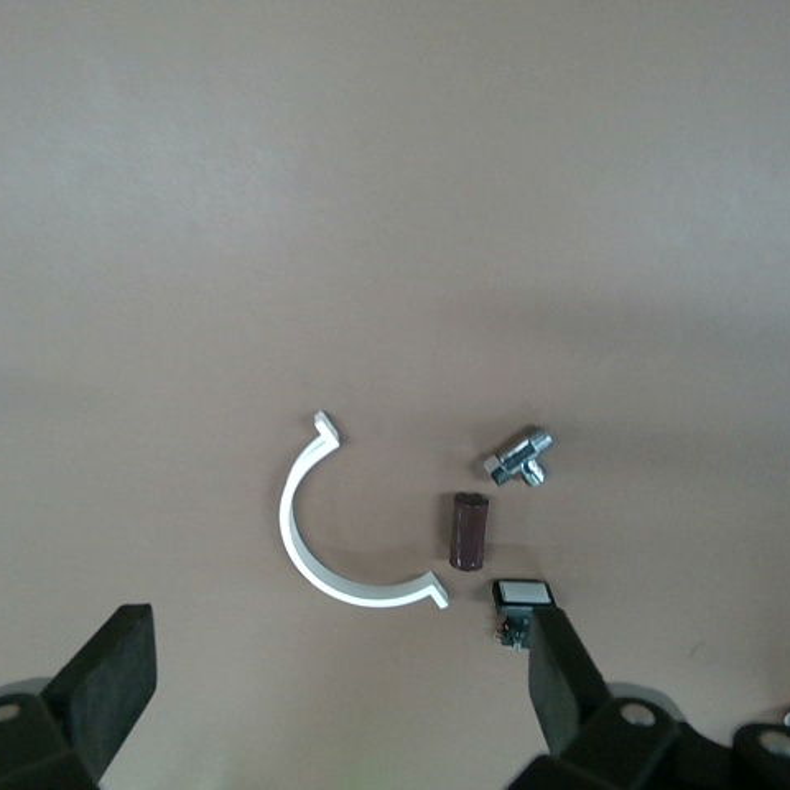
From the wrist camera's view, on which side of the gripper, right or left, could another object sit while sharing the short brown cylinder near (x=468, y=529)'s side?

right

If this image were spun half a turn, would the gripper appear left of the short brown cylinder near (x=468, y=529)?

no

